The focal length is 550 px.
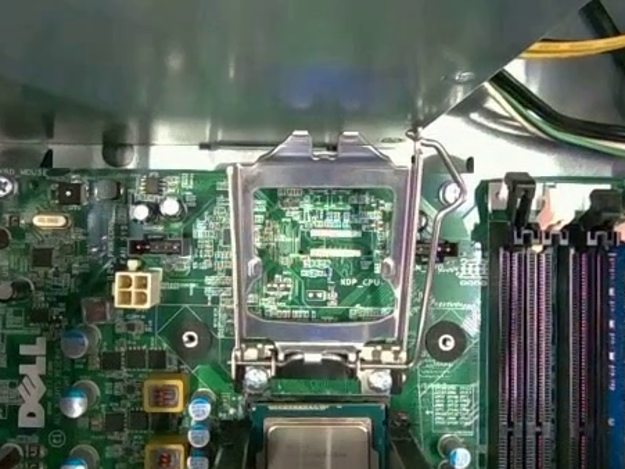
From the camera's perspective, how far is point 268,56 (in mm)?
86

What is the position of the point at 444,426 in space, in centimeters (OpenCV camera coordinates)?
(3.8, 5.6, 16.3)

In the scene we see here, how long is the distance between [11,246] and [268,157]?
8.3 centimetres

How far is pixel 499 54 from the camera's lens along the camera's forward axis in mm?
86

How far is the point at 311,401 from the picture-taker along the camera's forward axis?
154mm

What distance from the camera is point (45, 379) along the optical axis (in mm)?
156

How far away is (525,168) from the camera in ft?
0.560

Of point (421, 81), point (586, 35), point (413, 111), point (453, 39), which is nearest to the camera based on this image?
point (453, 39)

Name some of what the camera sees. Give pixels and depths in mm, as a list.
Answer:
- green motherboard (51, 305): 156 mm

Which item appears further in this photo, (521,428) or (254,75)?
(521,428)

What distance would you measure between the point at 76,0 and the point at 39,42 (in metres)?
0.018

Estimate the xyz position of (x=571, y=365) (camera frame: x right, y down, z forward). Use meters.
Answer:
(0.073, 0.037, 0.159)

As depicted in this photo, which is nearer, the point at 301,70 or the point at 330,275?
the point at 301,70

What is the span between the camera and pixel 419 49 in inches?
3.28

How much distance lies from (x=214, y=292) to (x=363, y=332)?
4.4cm

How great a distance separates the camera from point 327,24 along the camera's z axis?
73 millimetres

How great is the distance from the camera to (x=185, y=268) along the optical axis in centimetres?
15.8

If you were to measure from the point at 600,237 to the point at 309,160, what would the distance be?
0.083 meters
